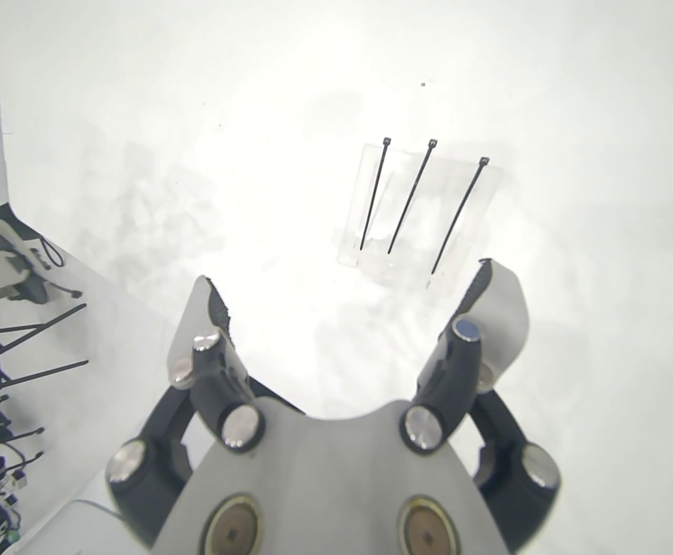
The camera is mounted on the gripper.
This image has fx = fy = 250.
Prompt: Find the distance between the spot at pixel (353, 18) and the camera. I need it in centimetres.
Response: 18.5 centimetres

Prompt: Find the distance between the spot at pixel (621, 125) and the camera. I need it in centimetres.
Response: 15.5 centimetres

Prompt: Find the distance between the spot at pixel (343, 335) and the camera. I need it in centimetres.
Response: 25.3 centimetres

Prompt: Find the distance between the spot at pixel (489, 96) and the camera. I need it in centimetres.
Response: 17.2 centimetres

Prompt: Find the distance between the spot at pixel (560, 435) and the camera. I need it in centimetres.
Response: 21.2 centimetres

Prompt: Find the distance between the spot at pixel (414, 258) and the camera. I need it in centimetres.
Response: 21.5 centimetres

